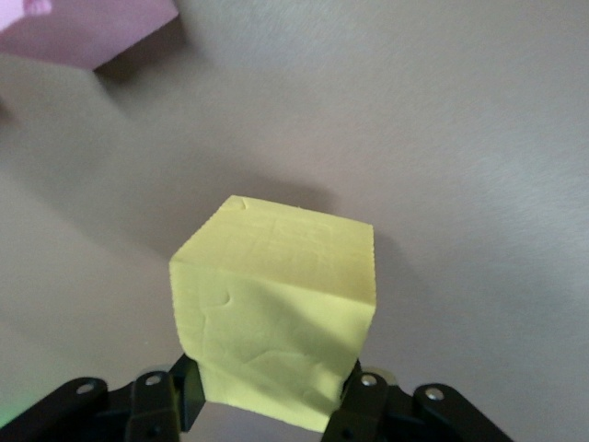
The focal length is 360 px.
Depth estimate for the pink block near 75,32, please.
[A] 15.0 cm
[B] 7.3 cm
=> A
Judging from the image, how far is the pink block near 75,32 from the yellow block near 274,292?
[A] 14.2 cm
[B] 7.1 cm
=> A
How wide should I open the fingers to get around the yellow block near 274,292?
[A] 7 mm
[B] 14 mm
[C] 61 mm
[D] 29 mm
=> C
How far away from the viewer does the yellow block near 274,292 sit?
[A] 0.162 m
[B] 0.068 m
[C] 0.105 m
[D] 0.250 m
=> C
